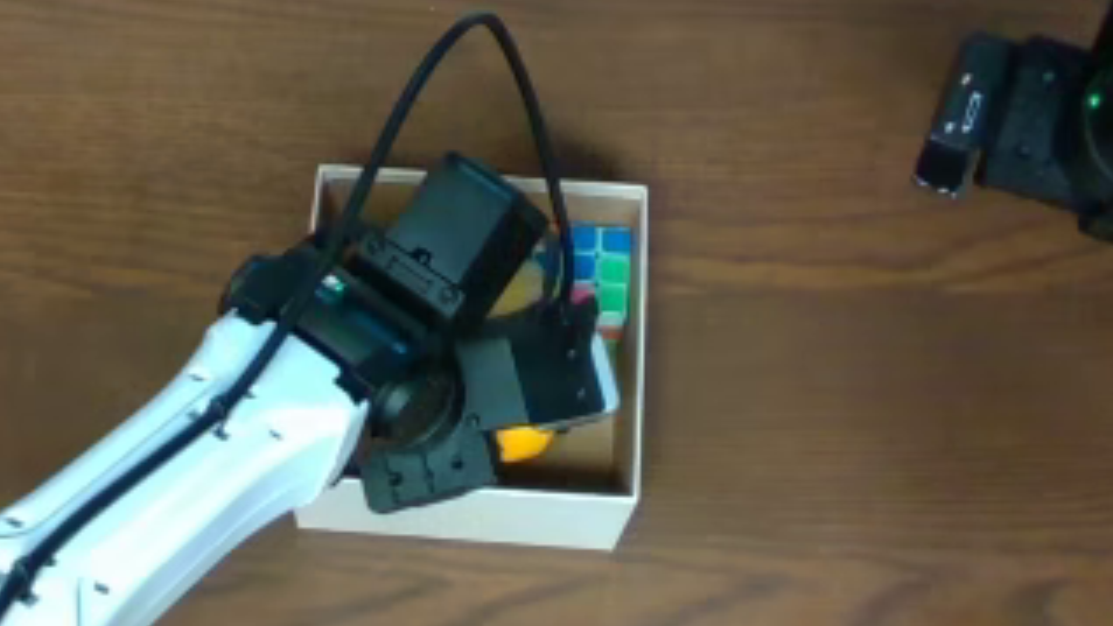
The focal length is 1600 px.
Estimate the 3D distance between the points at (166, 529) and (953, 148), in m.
0.392
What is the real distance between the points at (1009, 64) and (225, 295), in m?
0.348
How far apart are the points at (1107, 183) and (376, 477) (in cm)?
34.1
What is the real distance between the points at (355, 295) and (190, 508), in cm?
12.9
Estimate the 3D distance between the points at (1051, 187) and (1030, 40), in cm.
6.2
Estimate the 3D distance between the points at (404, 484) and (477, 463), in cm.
3.7
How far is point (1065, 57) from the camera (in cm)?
65.6
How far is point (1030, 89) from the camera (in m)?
0.656
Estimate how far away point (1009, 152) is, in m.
0.655
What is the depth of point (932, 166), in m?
0.683
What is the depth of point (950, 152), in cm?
68.3
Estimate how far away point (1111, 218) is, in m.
0.651
